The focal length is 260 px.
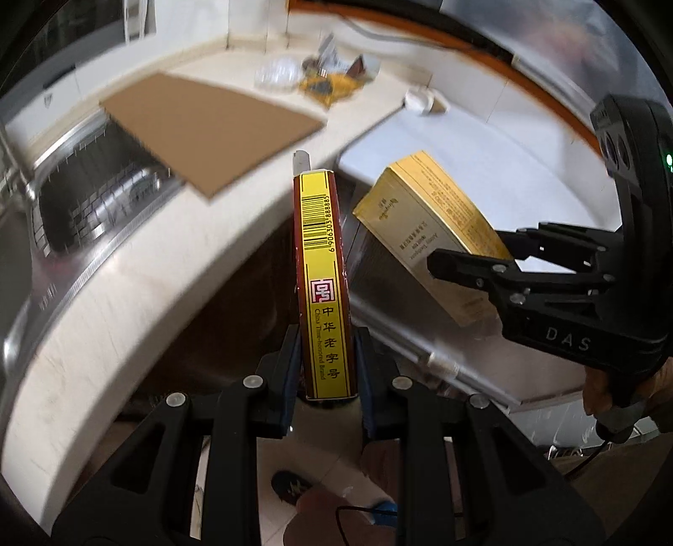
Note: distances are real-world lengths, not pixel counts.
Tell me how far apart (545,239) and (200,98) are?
0.436m

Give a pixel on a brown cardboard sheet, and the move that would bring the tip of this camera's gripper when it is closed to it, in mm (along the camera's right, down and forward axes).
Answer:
(210, 122), offset (-143, -207, 122)

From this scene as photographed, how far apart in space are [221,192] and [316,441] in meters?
0.846

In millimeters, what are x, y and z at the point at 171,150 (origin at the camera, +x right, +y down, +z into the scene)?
(-171, -123, 220)

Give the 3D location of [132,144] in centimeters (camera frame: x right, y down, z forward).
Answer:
(-25.9, -15.9, 23.7)

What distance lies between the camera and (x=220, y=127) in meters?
0.247

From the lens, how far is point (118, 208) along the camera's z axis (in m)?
0.180

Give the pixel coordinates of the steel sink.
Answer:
(93,198)

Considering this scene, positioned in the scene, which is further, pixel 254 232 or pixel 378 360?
pixel 254 232

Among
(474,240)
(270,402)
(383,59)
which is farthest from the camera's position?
(383,59)

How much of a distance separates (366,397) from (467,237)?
4.35 inches

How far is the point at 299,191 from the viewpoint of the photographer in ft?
0.483

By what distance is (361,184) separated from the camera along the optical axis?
256mm

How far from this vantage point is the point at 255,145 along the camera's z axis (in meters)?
0.234

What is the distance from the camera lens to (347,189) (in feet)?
0.919

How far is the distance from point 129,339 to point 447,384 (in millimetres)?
600

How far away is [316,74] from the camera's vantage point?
369 millimetres

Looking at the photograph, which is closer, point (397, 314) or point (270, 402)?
point (270, 402)

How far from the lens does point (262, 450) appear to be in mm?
687
